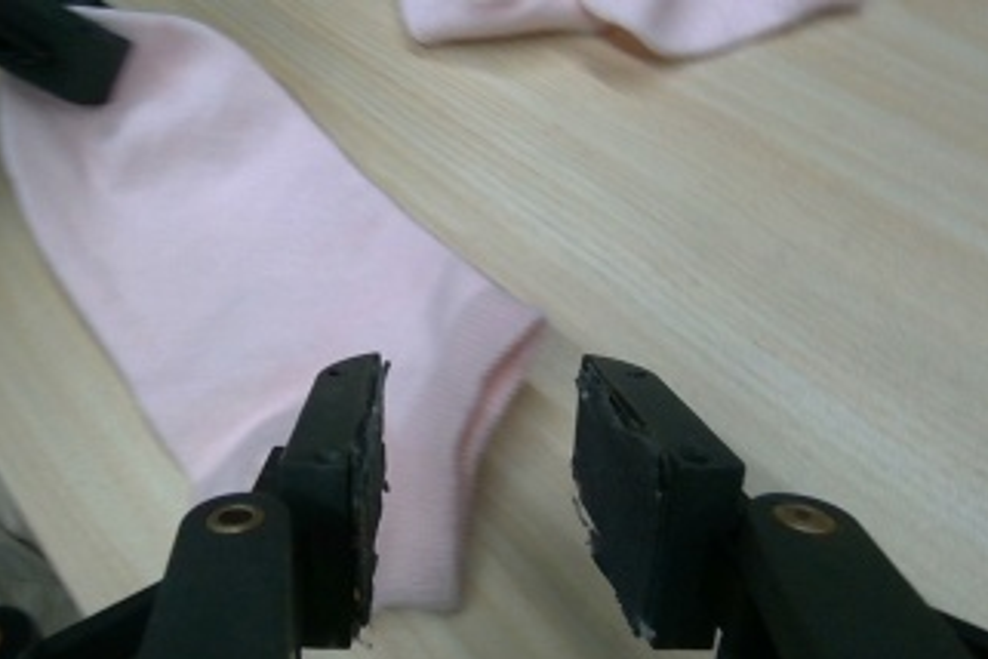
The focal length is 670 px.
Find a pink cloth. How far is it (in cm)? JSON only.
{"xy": [244, 269], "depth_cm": 17.5}
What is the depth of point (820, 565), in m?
0.062
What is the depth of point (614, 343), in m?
0.147
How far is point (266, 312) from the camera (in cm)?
16.9
